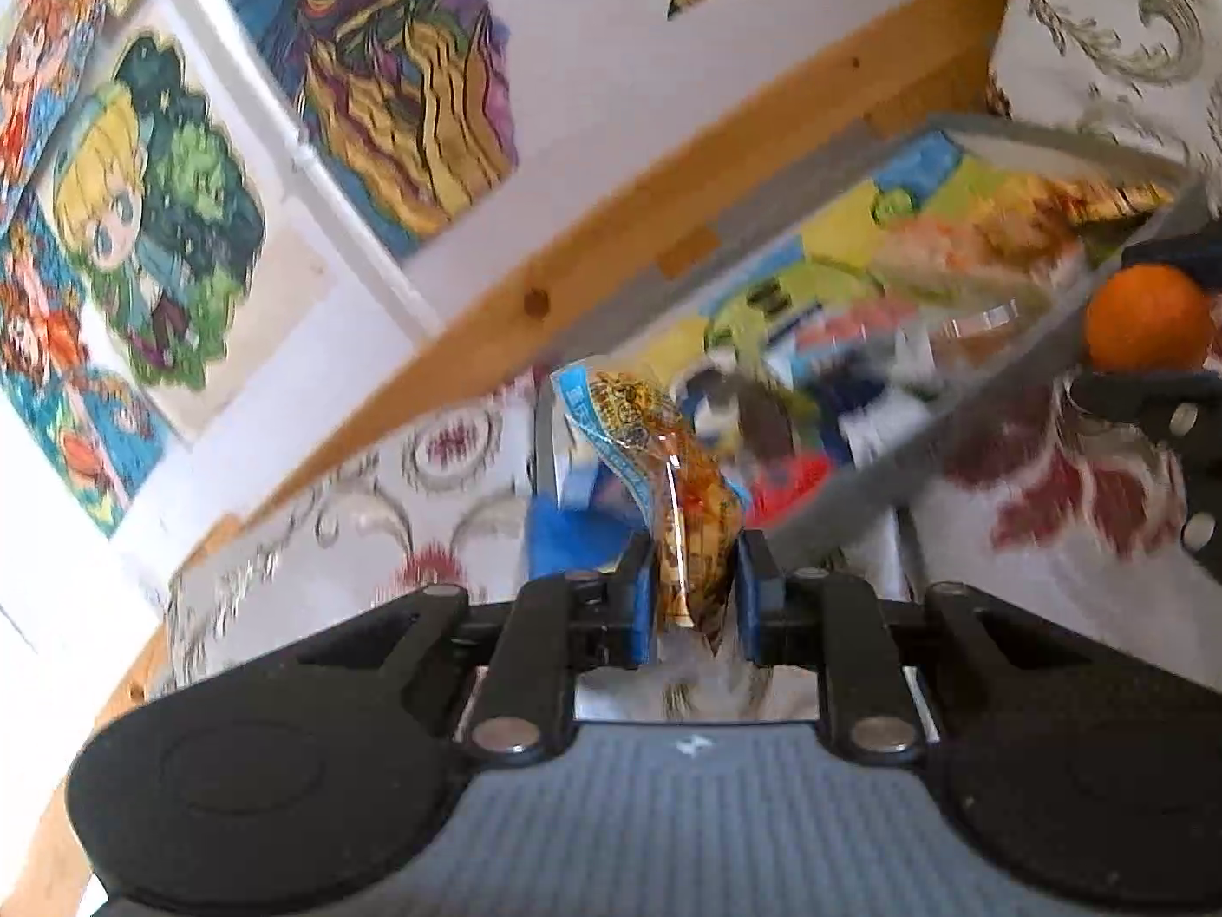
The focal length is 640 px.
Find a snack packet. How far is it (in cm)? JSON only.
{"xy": [692, 511], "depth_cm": 13.5}
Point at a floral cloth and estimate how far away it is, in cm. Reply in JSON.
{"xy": [1179, 22], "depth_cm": 22.7}
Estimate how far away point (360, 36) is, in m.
0.407
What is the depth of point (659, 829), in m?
0.046
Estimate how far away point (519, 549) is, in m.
0.308
